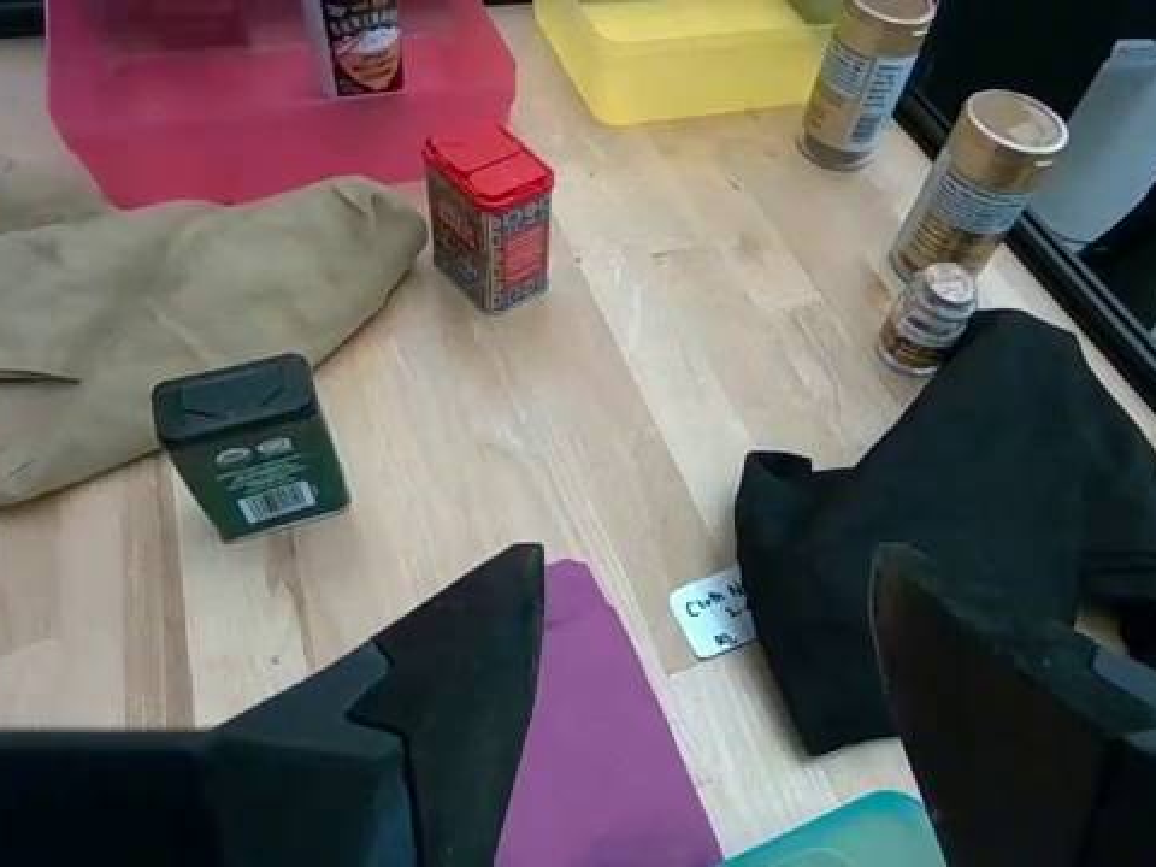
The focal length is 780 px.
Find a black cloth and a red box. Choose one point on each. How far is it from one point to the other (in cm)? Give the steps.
Black cloth: pixel (1017, 480), depth ≈ 38.2 cm
Red box: pixel (487, 177), depth ≈ 39.3 cm
Gap in the image plane ≈ 30.3 cm
Depth gap = 39.3 − 38.2 = 1.1 cm
Straight-line distance = √(gap in the image plane² + depth gap²) = √(30.3² + 1.1²) = 30.3 cm
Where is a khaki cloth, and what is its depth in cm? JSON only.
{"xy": [95, 299], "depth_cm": 39.0}
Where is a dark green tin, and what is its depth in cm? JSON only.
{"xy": [239, 425], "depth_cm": 29.5}
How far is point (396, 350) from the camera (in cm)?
42.6
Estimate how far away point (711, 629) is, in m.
0.357
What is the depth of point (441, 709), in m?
0.065
